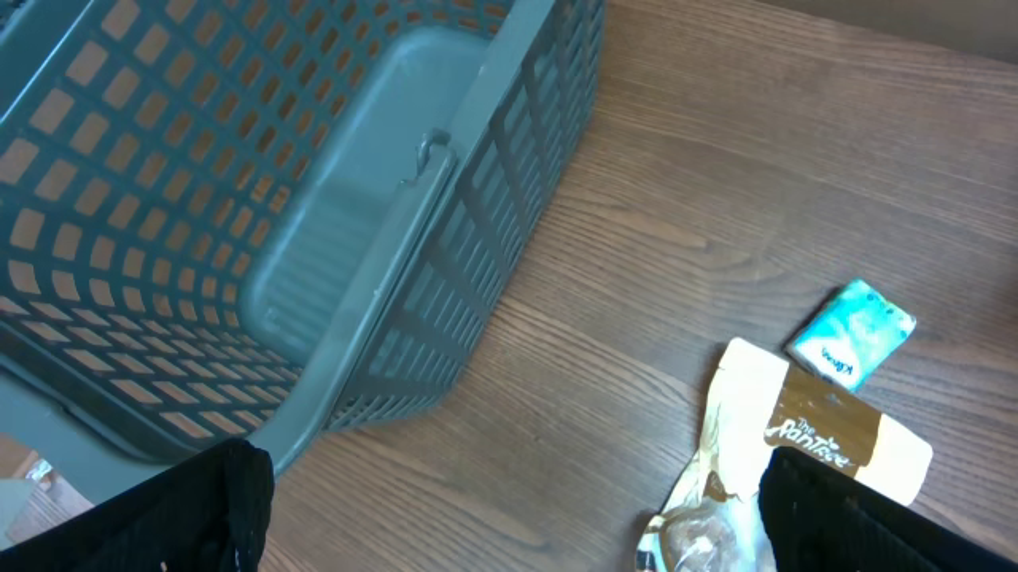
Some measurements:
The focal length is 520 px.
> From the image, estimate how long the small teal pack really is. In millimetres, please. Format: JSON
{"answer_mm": 75}
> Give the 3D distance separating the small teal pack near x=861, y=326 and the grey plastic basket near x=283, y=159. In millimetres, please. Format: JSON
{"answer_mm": 498}
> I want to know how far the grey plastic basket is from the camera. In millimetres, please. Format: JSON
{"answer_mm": 473}
